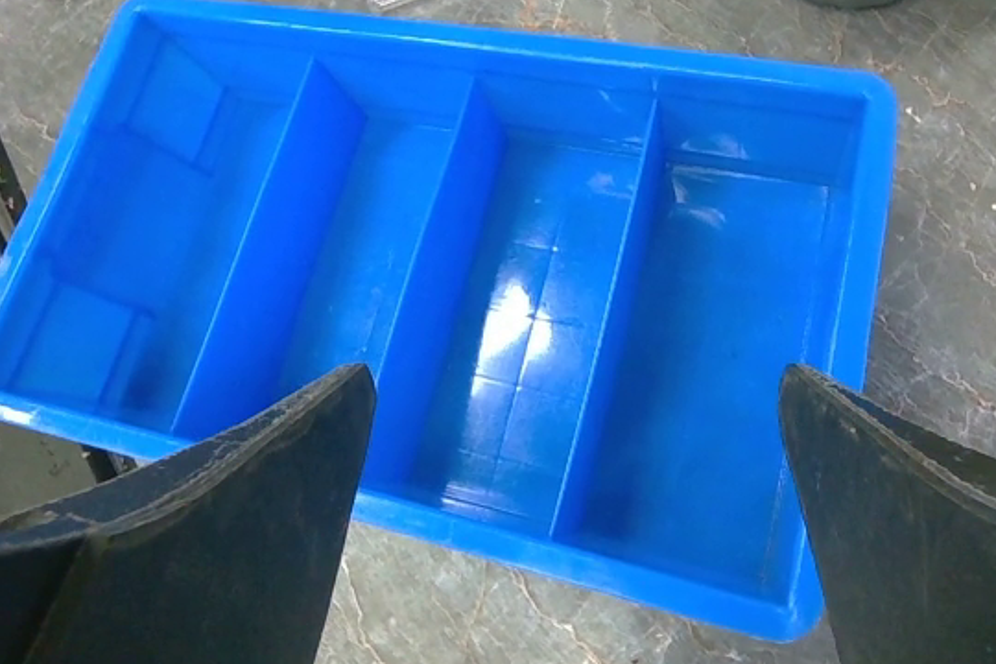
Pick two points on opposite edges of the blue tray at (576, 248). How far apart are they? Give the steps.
Physical size ≈ 19.5 cm
Edge pixels: (393, 528), (482, 31)
Size in the image = √((482 - 393)² + (528 - 31)²) = 505 px
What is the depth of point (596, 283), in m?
0.34
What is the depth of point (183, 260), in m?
0.38
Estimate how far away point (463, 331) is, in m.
0.35
